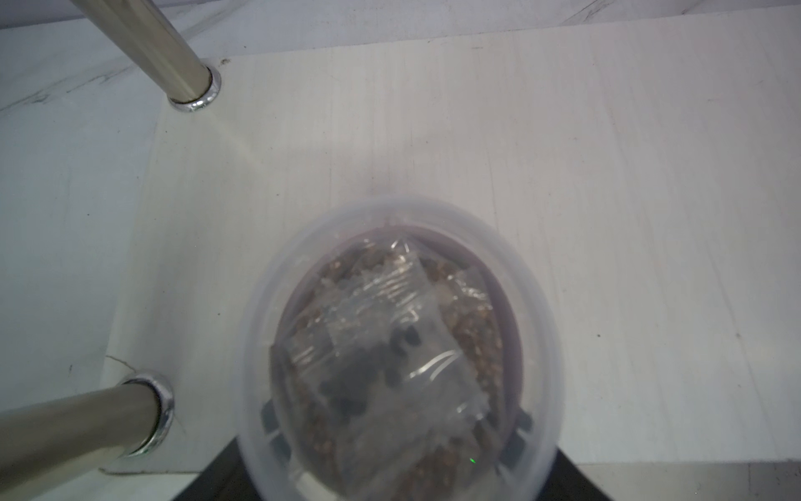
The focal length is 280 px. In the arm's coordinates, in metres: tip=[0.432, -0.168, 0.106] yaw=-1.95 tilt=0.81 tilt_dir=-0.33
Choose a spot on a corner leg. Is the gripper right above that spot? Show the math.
Corner leg: pixel (174, 65)
Going straight down, the gripper lands at: (397, 397)
Offset right in the image ≈ -0.108 m
Offset up in the image ≈ 0.143 m
Image right, in the arm's axes = (cos(yaw), sin(yaw)) = (cos(-1.95), sin(-1.95)) = (-0.370, -0.929)
Image up, in the arm's axes = (-sin(yaw), cos(yaw)) = (0.929, -0.370)
Move = offset right × image right + offset up × image up = -0.108 × (-0.370, -0.929) + 0.143 × (0.929, -0.370) = (0.173, 0.047) m
Goal = tip + move = (0.432, -0.168) + (0.173, 0.047) = (0.605, -0.121) m
Distance to move = √(0.173² + 0.047²) = 0.179 m
Lined up (within 0.02 m)? 0.179 ≥ 0.02, so no
